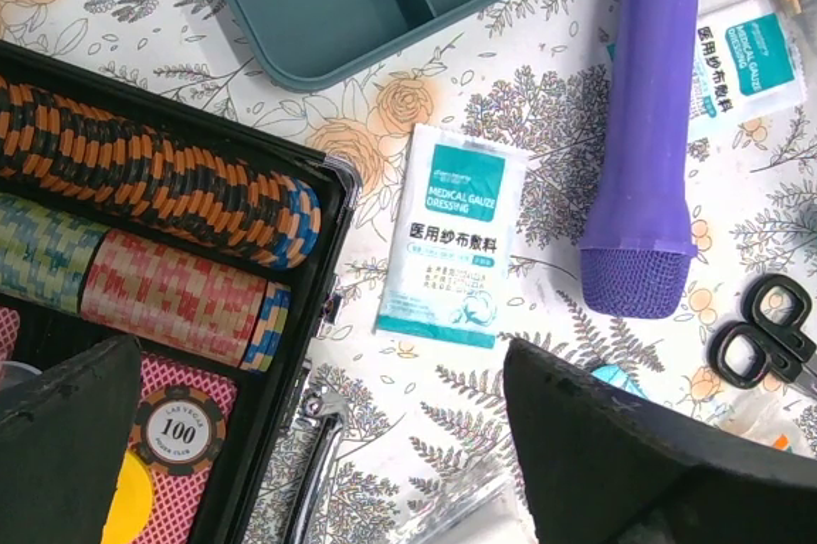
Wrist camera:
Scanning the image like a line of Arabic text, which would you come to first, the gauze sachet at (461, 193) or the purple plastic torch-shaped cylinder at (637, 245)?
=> the purple plastic torch-shaped cylinder
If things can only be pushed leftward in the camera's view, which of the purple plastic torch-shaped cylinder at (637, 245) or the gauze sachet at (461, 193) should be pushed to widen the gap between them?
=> the gauze sachet
